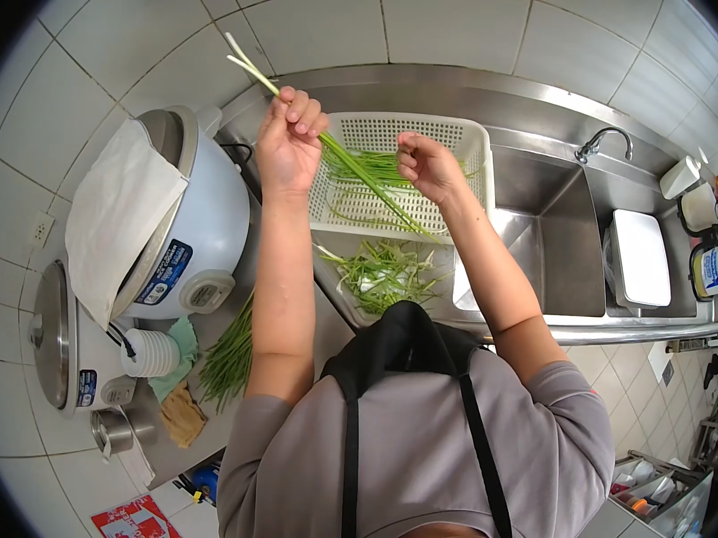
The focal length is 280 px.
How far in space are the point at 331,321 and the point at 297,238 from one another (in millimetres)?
266

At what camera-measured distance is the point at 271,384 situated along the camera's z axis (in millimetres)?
286

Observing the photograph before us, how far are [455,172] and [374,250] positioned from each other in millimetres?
273

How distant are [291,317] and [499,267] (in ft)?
0.889

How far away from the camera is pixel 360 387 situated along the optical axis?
0.829ft

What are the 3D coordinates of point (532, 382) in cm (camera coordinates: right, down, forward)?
(18.7, 12.2, 23.6)

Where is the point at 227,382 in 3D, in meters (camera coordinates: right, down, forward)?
(-0.279, 0.235, 0.496)

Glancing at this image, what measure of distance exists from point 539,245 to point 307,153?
917mm

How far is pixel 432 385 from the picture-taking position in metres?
0.246

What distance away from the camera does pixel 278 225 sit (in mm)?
288

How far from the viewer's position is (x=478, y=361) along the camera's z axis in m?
0.254

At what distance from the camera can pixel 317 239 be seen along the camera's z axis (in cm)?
62.6

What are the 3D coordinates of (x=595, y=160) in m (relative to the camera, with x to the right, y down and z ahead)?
(0.686, -0.329, 0.534)

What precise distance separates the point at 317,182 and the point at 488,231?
0.402m

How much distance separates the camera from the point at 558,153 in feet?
1.877

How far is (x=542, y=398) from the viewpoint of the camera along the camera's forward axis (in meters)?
0.207

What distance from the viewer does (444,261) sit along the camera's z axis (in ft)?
1.853

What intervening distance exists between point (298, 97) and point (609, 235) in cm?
115.9
